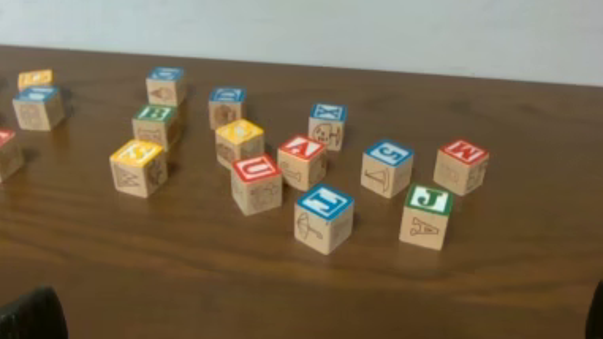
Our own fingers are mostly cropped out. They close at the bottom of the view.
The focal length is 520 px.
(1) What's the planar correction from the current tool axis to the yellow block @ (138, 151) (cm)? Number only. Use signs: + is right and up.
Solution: -13.8, -9.4
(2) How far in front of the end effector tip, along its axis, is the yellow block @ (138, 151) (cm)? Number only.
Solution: 28.1
